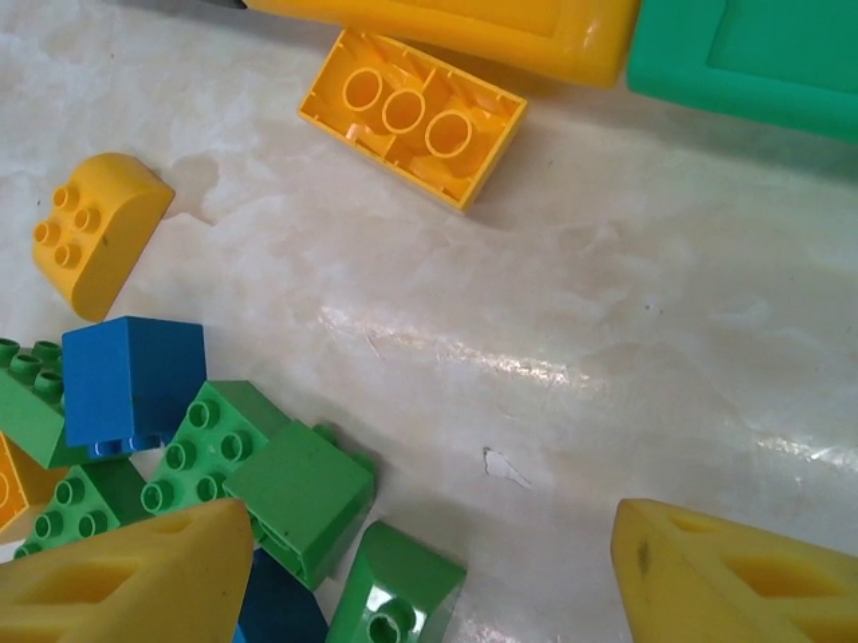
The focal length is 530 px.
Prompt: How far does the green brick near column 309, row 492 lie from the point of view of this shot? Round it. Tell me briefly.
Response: 15 centimeters, roughly.

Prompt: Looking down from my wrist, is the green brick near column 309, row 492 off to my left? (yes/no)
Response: Yes.

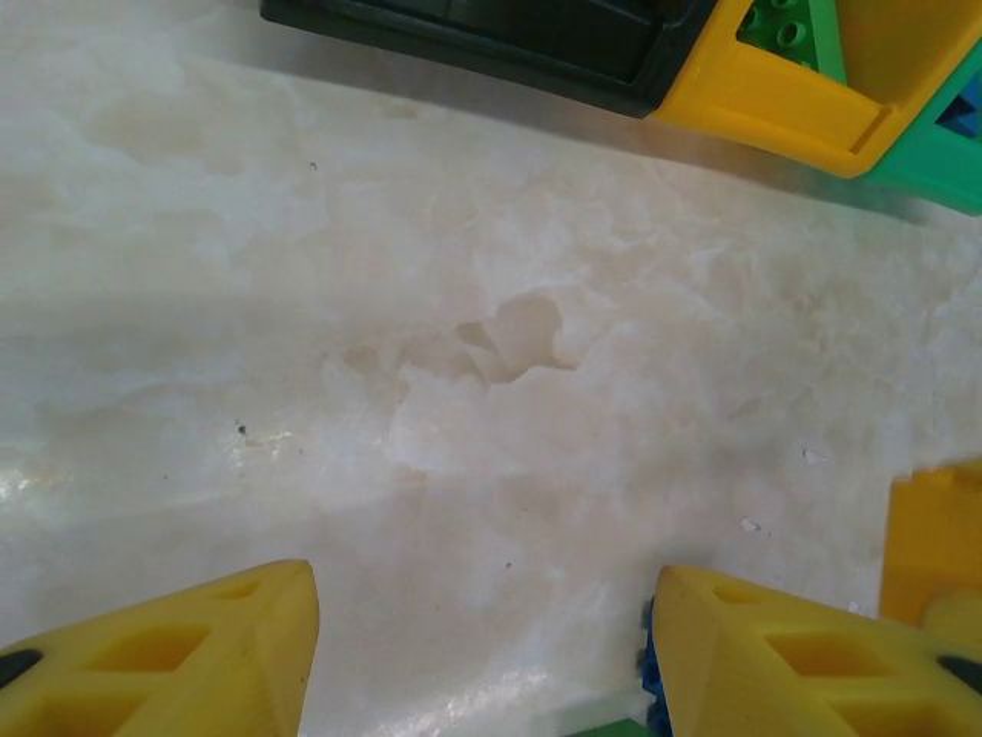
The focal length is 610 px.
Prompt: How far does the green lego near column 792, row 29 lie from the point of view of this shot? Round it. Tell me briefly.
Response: 24 centimeters, roughly.

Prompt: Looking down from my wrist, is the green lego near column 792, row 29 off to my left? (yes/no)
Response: No.

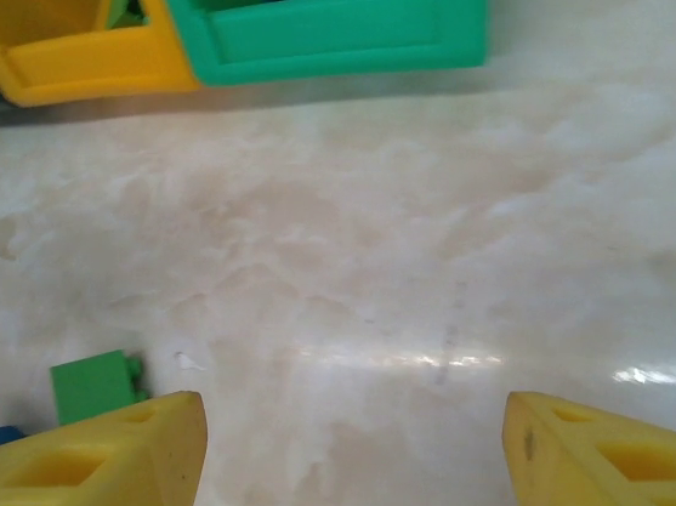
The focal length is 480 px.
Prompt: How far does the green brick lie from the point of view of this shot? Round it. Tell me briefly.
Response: 20 centimeters, roughly.

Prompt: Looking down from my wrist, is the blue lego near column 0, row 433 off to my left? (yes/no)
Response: Yes.

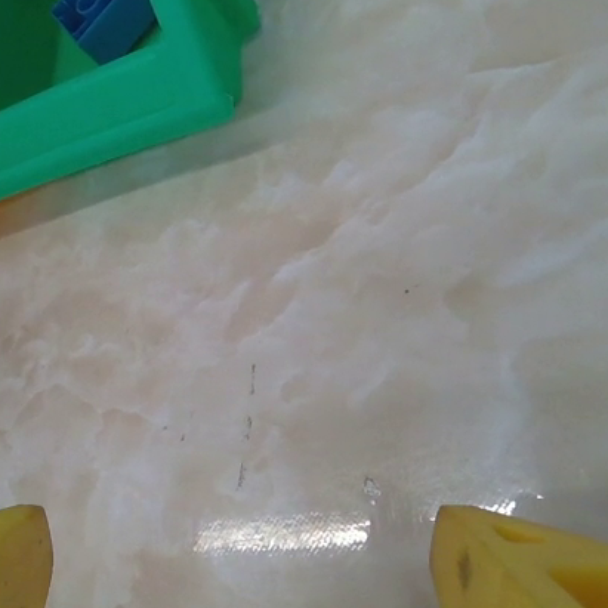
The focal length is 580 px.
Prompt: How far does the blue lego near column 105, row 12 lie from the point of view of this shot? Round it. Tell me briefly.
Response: 23 centimeters, roughly.

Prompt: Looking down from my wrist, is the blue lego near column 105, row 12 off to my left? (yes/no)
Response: Yes.

